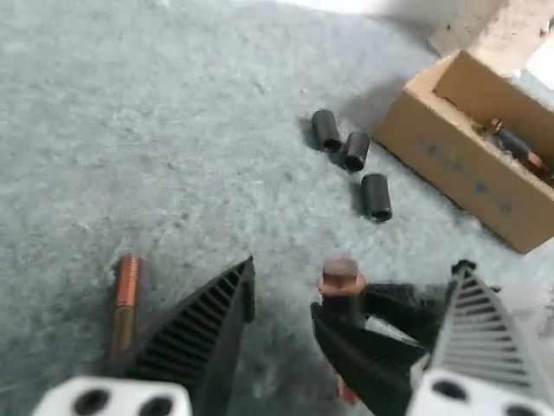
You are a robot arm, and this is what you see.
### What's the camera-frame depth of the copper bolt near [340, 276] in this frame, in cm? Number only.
15.8

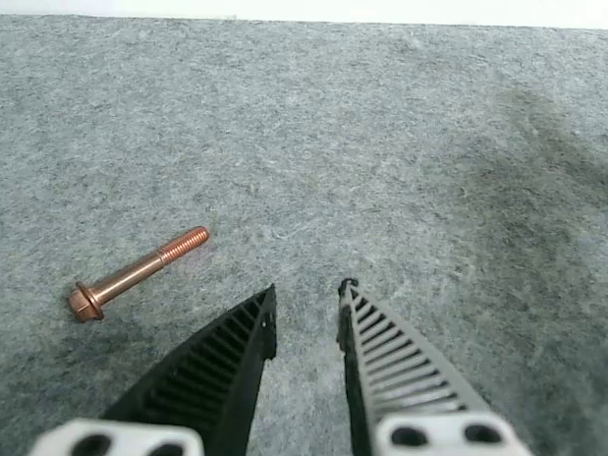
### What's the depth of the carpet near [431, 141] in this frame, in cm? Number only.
30.9

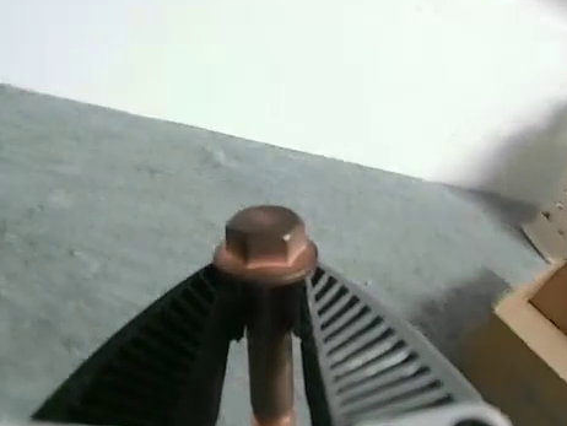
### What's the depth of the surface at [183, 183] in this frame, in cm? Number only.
39.1

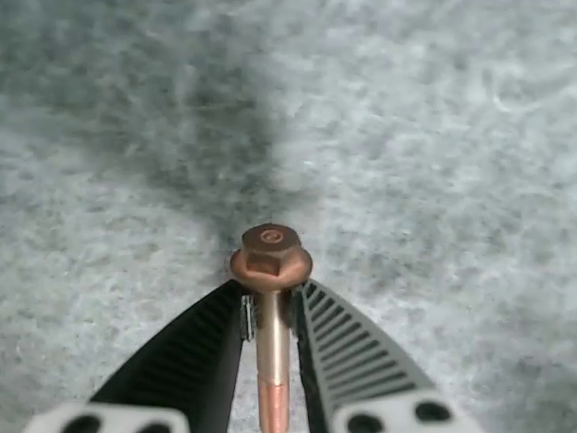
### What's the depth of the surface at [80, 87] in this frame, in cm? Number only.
11.3

